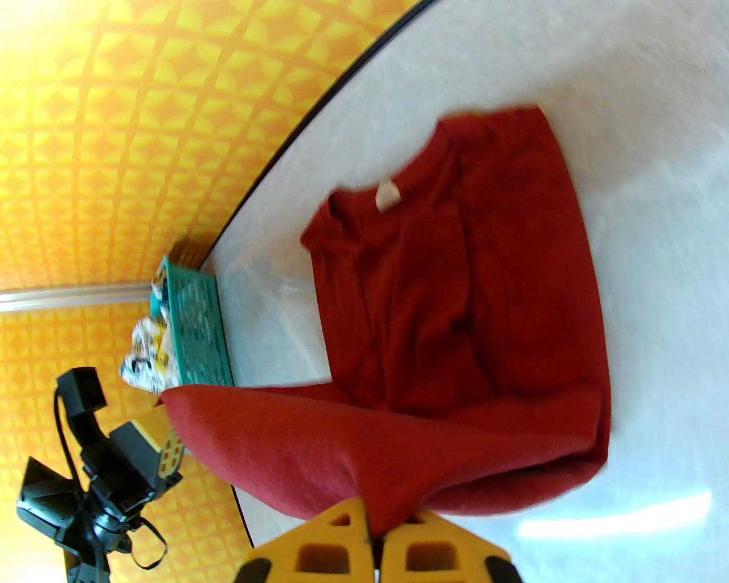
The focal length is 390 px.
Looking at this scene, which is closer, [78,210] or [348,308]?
[348,308]

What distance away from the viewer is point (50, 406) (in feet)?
1.81

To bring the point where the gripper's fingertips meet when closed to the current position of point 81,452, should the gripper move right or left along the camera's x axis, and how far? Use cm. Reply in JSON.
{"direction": "left", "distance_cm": 24.0}

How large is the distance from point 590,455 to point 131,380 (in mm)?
721

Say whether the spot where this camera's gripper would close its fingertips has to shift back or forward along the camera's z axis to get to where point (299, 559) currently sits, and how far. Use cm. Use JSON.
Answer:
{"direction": "back", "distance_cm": 2.8}

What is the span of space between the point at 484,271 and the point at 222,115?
354 millimetres

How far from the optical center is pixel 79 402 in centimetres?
26.3

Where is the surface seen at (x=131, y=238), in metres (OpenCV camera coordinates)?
(-0.418, -0.129, 0.577)

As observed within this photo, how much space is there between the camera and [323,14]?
28.3 cm

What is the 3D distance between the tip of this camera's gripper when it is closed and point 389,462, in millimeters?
11

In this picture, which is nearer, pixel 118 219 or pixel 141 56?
pixel 141 56

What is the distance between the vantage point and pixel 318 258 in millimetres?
399

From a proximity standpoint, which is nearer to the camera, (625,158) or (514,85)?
(625,158)

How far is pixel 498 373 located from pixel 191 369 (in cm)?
50.8

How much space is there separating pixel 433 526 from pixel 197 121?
46.9 cm

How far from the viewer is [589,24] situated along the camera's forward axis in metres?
0.17

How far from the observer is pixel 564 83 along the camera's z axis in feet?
0.64

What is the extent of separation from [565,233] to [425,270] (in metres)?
0.11

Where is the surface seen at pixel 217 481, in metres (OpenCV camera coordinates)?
(-0.330, 0.384, 0.744)

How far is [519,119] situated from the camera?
220 mm

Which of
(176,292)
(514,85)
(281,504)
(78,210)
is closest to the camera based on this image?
(281,504)

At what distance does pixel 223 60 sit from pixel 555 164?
1.085 ft

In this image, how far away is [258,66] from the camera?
0.33 metres

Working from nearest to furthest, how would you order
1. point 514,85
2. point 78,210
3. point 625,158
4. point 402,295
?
point 625,158 → point 514,85 → point 402,295 → point 78,210

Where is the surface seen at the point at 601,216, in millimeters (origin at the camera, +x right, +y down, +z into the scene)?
(142, -57, 192)

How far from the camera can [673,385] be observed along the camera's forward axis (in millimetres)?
160

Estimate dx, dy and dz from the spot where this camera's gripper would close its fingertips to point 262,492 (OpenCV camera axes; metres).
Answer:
(-0.043, 0.024, 0.046)
